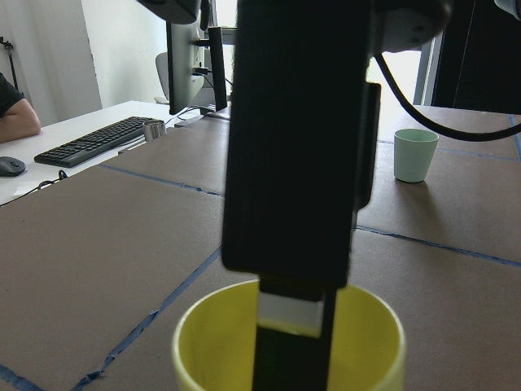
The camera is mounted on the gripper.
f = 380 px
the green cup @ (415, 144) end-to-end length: 10.2 cm
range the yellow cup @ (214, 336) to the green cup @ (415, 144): 60.5 cm
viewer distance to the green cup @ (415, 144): 65.1 cm
